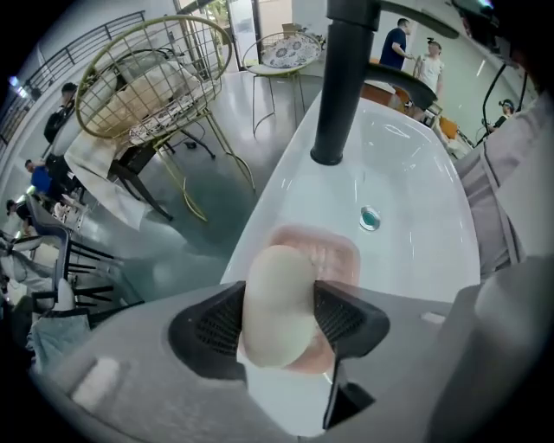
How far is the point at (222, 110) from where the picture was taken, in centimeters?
Approx. 125.9 cm.

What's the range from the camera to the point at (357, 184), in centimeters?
Approx. 15.3 cm.

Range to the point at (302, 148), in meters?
Approx. 0.179 m.

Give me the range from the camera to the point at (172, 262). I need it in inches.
Approx. 24.0 in.

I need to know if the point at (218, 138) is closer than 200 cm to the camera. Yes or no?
Yes.

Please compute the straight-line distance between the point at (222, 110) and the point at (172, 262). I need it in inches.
Approx. 67.3 in.

